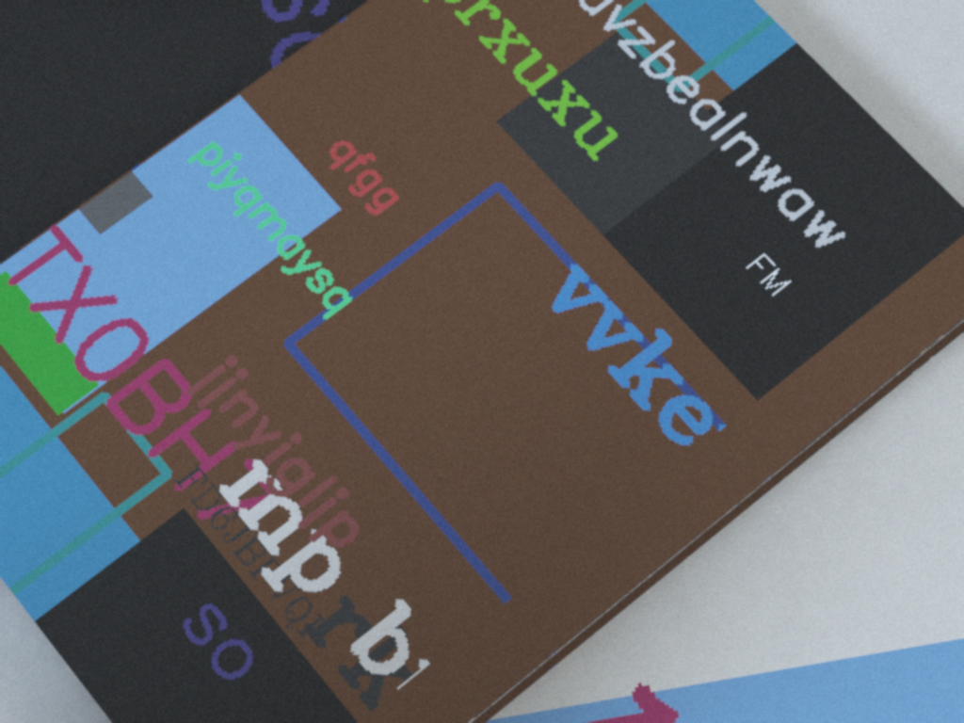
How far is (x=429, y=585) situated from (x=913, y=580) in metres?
0.091

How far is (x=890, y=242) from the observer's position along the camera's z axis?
0.427 meters

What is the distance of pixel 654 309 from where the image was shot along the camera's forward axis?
16.65 inches

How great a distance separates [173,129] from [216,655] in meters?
0.115

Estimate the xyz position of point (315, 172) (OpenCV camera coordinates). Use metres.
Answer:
(-0.033, -0.037, 0.435)

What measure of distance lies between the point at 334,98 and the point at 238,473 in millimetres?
81

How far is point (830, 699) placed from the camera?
40.5 centimetres

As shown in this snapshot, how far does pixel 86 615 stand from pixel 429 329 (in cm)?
8.4

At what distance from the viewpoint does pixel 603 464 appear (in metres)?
0.411

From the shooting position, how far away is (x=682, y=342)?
420 mm

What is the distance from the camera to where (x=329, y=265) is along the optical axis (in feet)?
1.403

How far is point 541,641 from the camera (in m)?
0.399

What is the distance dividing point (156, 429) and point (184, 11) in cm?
9.8

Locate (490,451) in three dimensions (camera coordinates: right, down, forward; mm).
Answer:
(2, 17, 413)

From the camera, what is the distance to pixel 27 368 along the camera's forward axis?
42.1cm

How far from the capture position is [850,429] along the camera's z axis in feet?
1.395

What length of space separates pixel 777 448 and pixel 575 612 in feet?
0.162

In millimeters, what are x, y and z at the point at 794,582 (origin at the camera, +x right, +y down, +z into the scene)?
(59, 42, 414)
